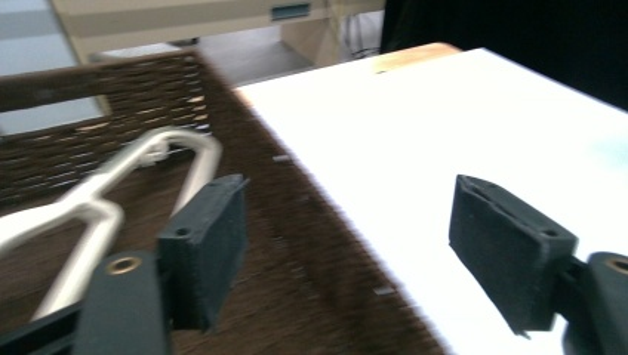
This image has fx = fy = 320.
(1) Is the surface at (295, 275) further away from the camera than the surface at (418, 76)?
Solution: No.
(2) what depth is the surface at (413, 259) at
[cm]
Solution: 29.3
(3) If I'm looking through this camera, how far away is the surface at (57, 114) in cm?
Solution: 122.4
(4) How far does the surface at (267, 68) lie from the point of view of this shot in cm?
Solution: 185.7
